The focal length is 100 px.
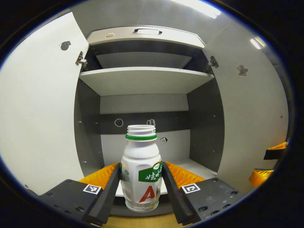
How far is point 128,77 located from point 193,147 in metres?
0.51

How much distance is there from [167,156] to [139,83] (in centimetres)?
45.6

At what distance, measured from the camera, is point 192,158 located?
50.6 centimetres

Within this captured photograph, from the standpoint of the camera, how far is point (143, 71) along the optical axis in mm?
290

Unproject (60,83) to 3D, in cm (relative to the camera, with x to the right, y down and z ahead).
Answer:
(-20.0, -8.1, 14.7)

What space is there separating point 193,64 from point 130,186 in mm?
563

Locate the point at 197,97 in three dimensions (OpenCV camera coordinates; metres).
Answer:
(0.227, -0.094, 0.466)

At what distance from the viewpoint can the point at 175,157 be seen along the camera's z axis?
20.86 inches

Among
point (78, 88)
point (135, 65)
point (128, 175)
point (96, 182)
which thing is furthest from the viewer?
point (135, 65)

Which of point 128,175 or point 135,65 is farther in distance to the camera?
point 135,65

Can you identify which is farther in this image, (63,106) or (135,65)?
(135,65)

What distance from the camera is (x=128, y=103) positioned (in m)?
0.51

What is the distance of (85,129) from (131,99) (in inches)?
11.52

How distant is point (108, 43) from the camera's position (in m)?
0.27

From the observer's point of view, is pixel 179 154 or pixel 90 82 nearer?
pixel 90 82

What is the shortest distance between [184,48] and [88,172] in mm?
671

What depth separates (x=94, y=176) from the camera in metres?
0.08

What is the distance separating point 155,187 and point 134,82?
0.37m

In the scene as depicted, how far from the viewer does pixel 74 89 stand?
0.21 metres

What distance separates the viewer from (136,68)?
0.899ft

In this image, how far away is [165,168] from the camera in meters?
0.11

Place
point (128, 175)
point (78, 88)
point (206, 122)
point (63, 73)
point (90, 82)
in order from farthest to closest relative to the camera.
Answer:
point (206, 122)
point (90, 82)
point (78, 88)
point (63, 73)
point (128, 175)

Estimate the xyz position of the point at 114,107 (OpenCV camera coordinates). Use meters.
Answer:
(-0.194, -0.041, 0.499)
